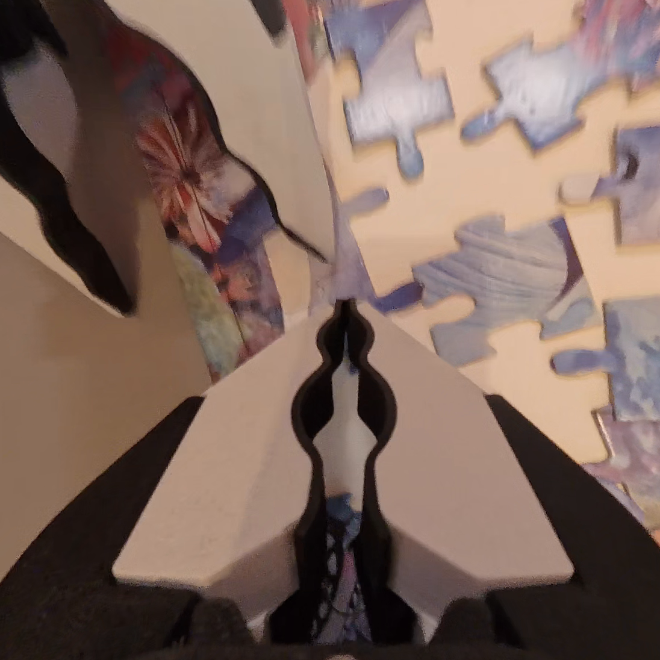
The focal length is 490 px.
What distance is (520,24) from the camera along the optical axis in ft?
0.51

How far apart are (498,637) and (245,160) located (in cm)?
11.0

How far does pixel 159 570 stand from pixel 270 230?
12.4cm

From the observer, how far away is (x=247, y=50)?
0.10 m

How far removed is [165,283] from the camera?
0.579 ft

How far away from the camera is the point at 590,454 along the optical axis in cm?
13.5

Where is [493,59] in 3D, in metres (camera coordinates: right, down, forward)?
(0.052, -0.085, 0.157)

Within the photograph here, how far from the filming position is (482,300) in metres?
0.15

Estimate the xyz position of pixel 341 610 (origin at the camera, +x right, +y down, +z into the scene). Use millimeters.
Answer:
(4, 87, 145)

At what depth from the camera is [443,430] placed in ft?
0.28

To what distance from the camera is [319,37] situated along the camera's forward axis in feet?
0.57

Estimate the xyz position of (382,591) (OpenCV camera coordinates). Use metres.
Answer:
(0.016, 0.080, 0.142)

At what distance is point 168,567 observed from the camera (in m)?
0.06

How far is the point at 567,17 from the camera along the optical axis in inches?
6.03
